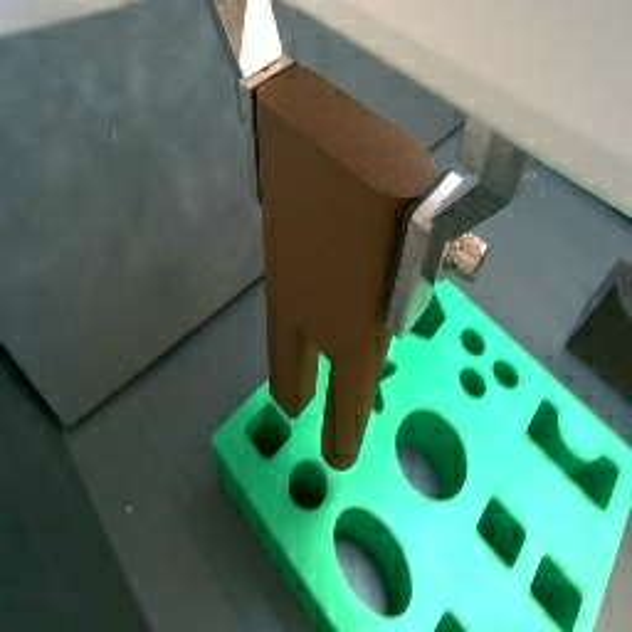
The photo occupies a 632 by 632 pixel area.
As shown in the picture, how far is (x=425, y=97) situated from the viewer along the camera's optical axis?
1.809 ft

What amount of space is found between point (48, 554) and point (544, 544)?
0.30 meters

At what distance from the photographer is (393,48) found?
7.7cm

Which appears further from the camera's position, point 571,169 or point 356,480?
point 356,480

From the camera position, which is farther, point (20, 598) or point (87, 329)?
point (87, 329)

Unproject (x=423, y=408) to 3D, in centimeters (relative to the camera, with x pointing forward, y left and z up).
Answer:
(29.5, -8.8, -5.1)

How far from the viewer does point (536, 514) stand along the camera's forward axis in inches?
10.37

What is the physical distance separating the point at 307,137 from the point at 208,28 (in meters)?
0.29

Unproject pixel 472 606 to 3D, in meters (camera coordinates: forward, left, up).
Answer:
(0.232, -0.100, -0.131)

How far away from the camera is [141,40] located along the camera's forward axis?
0.31 meters

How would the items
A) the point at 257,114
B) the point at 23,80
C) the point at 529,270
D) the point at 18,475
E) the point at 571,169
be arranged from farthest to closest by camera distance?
the point at 529,270 > the point at 23,80 > the point at 18,475 > the point at 257,114 > the point at 571,169

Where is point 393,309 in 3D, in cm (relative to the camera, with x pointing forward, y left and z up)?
(13.0, -2.8, 0.2)

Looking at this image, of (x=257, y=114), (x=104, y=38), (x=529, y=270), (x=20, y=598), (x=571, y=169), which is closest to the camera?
(x=571, y=169)

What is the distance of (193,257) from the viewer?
0.36m

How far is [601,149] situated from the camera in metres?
0.06

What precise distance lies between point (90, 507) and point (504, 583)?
286 mm

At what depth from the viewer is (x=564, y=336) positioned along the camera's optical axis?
410mm

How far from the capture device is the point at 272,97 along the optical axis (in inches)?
5.06

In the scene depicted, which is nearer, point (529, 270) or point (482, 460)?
point (482, 460)

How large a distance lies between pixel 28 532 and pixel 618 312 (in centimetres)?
46.9

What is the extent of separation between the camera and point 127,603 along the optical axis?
0.25m

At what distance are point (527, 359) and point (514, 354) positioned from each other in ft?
0.04

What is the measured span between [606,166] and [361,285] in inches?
3.02
